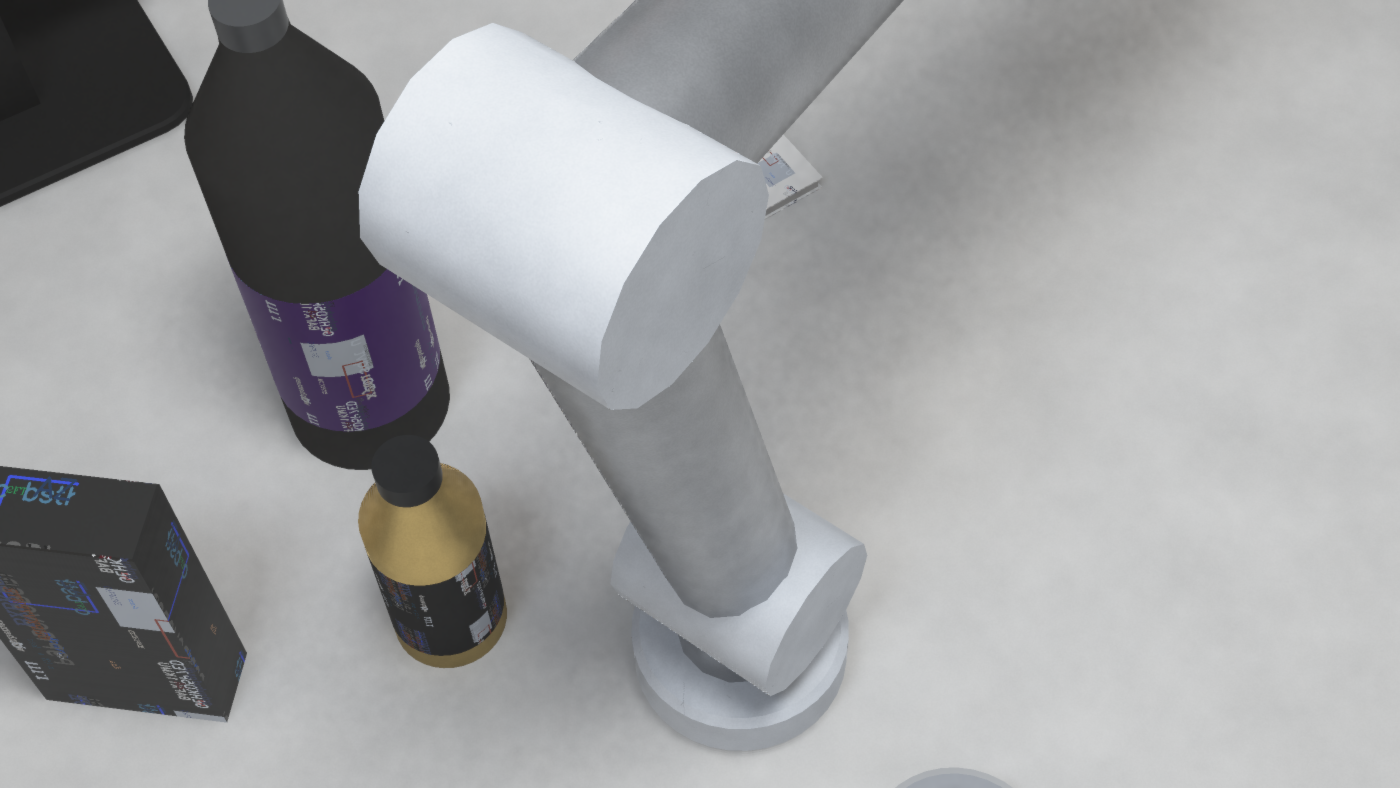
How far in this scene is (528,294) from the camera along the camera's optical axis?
0.533 metres

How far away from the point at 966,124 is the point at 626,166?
0.666 meters

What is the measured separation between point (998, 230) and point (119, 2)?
1.845 ft

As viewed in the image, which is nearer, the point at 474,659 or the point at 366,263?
the point at 366,263

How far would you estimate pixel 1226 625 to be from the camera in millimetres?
984

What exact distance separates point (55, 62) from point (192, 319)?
0.703ft

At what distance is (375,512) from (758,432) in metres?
0.217

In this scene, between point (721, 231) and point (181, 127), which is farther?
point (181, 127)

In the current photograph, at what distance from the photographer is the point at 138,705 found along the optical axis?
0.965 meters

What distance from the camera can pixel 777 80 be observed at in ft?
1.938

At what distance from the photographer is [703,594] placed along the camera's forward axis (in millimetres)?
833

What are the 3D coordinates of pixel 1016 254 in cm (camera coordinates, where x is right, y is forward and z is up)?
(18.0, 111.1, 7.9)

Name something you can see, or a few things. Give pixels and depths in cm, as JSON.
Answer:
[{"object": "bottle", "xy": [302, 240], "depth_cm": 87.3}]

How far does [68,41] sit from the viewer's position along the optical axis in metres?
1.201

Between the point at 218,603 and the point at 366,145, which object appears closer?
the point at 366,145

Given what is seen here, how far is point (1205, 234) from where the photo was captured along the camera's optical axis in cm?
111.5

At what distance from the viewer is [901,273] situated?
3.627 feet

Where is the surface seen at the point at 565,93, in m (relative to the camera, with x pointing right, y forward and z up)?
(-0.038, 0.545, 0.084)
